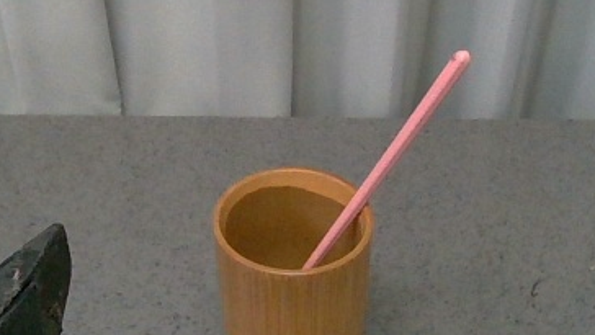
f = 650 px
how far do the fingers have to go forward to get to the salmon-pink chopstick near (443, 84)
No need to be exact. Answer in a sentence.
To be level with the salmon-pink chopstick near (443, 84), the gripper must still advance 7in.
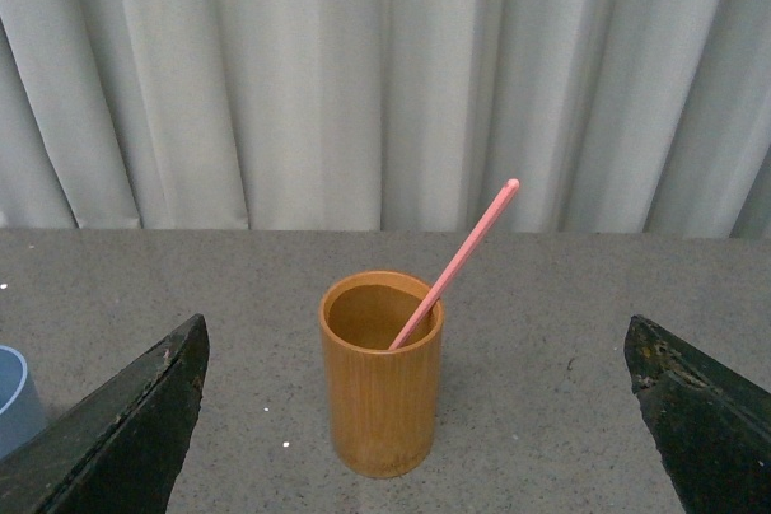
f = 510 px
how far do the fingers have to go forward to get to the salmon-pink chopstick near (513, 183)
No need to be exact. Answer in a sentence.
To be level with the salmon-pink chopstick near (513, 183), the gripper must still advance 8in.
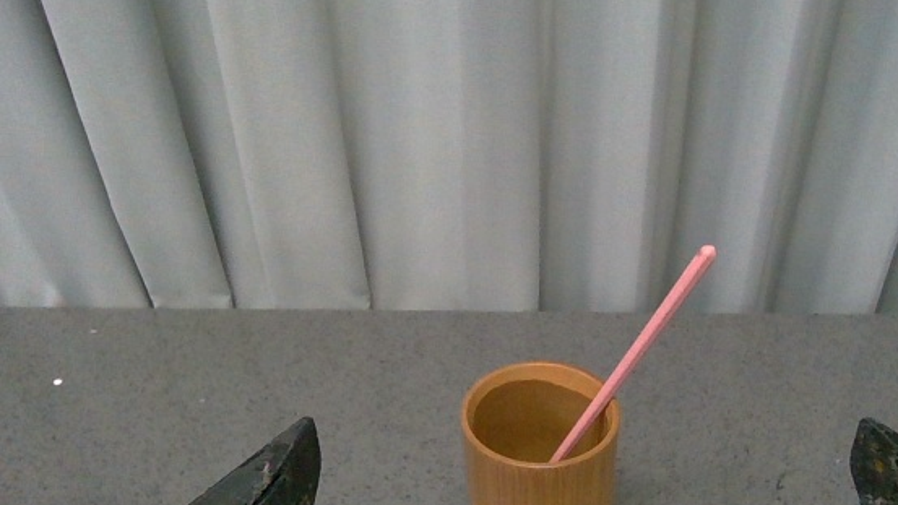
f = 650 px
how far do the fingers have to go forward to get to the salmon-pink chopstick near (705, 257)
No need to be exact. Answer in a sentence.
To be level with the salmon-pink chopstick near (705, 257), the gripper must still advance 8in.
